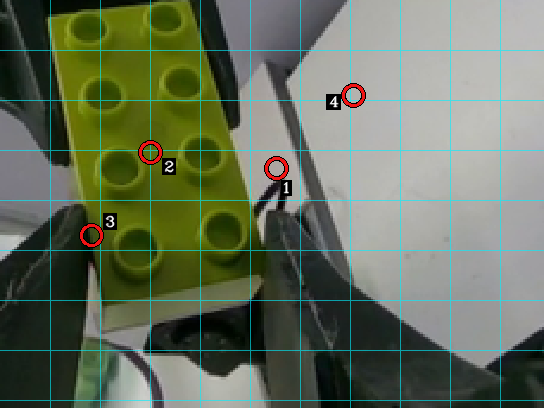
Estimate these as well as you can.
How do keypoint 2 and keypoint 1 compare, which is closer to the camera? keypoint 2
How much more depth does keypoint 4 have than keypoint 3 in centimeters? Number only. 52.1
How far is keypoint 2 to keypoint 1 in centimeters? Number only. 57.1
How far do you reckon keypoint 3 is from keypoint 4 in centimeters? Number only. 54.0
